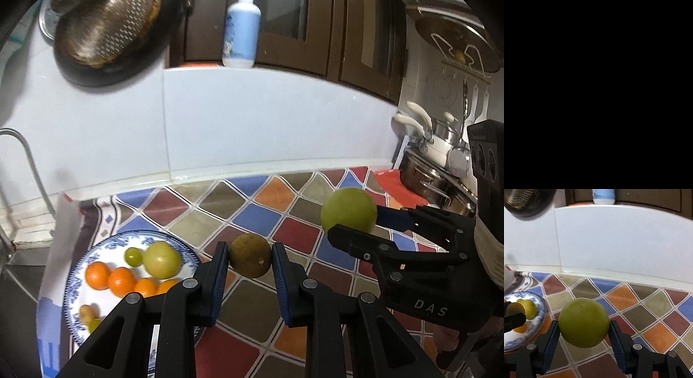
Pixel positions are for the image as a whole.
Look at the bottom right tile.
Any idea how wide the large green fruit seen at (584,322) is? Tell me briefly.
About 0.047m across.
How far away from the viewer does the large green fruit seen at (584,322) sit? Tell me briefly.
Roughly 0.097m from the viewpoint.
